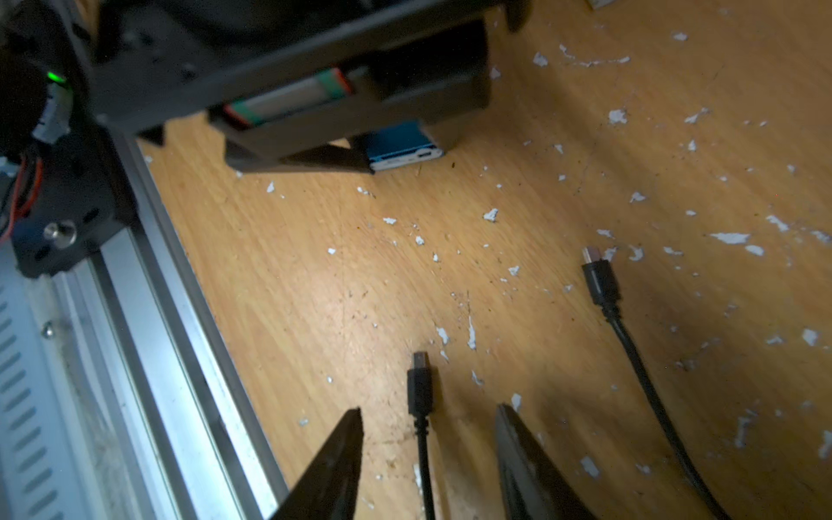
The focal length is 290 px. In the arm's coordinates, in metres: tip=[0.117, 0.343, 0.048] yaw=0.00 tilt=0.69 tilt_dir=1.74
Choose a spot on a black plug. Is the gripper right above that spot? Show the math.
Black plug: at (418, 387)
Spot straight below the gripper: (434, 396)
Offset right in the image ~ -0.007 m
Offset up in the image ~ 0.003 m
Image right, in the arm's axes = (cos(yaw), sin(yaw)) = (cos(0.00), sin(0.00)) = (1.000, 0.000)
Image up, in the arm's axes = (-sin(yaw), cos(yaw)) = (0.000, 1.000)
Move = offset right * image right + offset up * image up = -0.007 * (1.000, 0.000) + 0.003 * (0.000, 1.000) = (-0.007, 0.003) m
Goal = tip + move = (0.117, 0.343) + (-0.007, 0.003) = (0.110, 0.346) m
Length of the move = sqrt((-0.007)**2 + 0.003**2) = 0.008 m
Lined up (within 0.02 m)? 0.008 < 0.02, so yes
